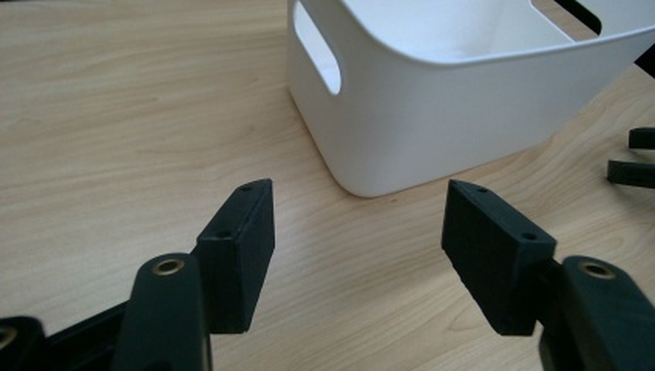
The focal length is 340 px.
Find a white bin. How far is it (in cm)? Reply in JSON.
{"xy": [447, 81], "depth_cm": 17.0}
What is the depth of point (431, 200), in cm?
29.9
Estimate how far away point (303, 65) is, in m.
0.262
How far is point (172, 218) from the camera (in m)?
0.251
